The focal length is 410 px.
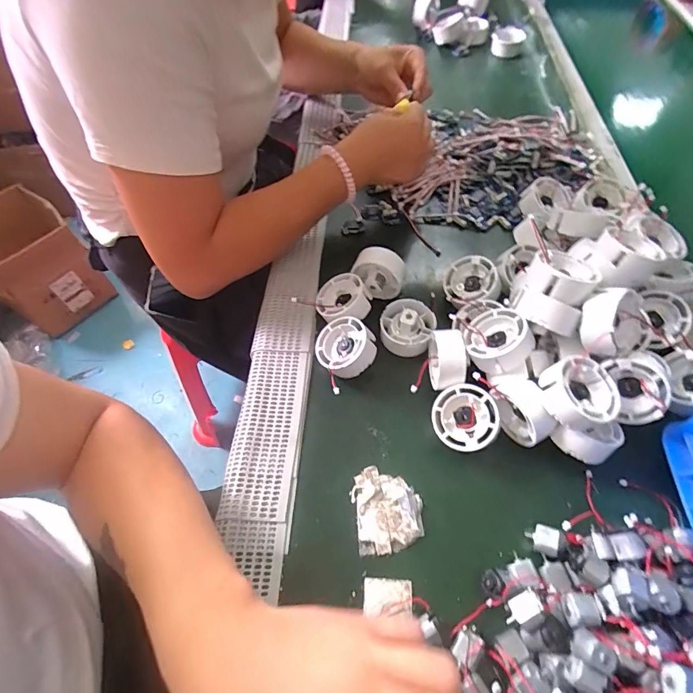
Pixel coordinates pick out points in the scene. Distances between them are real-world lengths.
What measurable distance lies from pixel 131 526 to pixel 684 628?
369 mm

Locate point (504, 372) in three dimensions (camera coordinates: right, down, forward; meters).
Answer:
(0.136, 0.022, 0.353)

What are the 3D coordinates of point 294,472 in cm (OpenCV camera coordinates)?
(-4.6, 11.1, 36.0)

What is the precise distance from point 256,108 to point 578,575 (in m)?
0.532

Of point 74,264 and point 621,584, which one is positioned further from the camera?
point 74,264

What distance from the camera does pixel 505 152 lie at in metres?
0.538

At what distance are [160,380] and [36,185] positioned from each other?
876 millimetres

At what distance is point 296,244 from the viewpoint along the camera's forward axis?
48.3cm

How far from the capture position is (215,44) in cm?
50.2

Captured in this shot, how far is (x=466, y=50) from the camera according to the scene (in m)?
0.741

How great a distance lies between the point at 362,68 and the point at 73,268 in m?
1.031

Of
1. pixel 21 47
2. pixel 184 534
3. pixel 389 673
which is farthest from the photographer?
pixel 21 47

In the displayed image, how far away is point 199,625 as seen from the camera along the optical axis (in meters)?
0.213

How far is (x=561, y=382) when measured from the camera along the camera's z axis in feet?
1.024

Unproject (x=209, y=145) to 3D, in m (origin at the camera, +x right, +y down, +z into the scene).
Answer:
(-0.127, -0.186, 0.380)

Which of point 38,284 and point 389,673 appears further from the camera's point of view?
point 38,284

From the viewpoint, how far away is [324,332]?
407 mm

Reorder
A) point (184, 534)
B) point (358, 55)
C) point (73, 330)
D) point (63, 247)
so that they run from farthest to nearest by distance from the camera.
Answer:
point (73, 330)
point (63, 247)
point (358, 55)
point (184, 534)

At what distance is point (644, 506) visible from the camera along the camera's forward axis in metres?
0.332

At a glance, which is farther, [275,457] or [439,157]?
[439,157]

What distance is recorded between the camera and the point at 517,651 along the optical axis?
278mm

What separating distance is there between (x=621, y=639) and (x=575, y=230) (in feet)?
1.191

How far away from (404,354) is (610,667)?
10.59 inches
